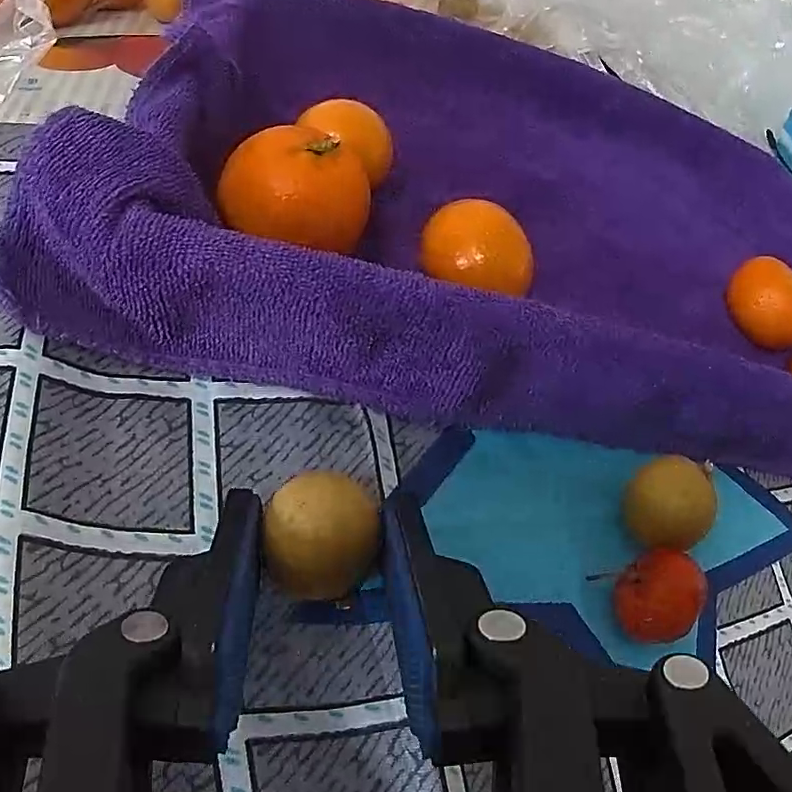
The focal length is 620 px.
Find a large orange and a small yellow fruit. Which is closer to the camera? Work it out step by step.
Large orange: at (287, 184), depth ≈ 14.9 cm
Small yellow fruit: at (320, 518), depth ≈ 10.8 cm
Comparison: 10.8 < 14.9
Answer: small yellow fruit
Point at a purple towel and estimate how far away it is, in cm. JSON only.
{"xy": [637, 202], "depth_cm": 25.8}
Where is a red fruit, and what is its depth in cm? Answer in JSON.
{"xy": [659, 595], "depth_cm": 11.6}
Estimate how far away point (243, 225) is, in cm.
15.3
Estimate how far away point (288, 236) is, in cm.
15.2
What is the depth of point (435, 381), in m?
0.143
